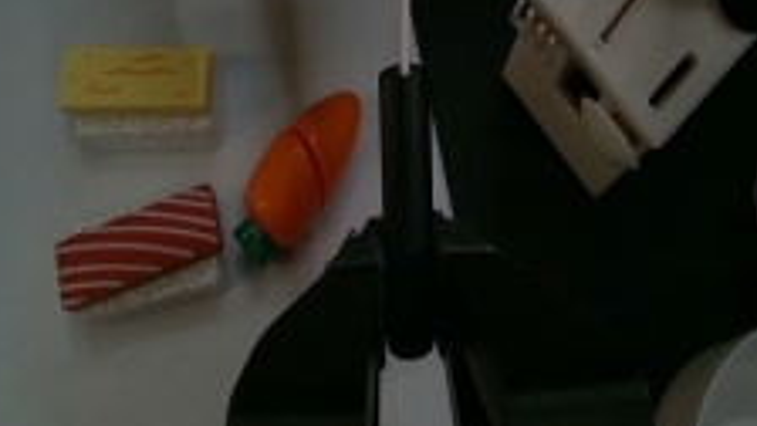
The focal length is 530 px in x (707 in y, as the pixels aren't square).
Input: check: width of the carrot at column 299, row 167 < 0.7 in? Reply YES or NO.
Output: NO
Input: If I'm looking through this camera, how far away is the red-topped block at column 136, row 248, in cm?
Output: Approx. 26.4 cm
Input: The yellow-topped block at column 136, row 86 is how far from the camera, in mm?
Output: Approx. 284 mm
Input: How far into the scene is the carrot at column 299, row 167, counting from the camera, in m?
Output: Approx. 0.271 m
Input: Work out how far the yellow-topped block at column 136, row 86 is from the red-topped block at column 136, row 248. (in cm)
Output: Approx. 6.7 cm
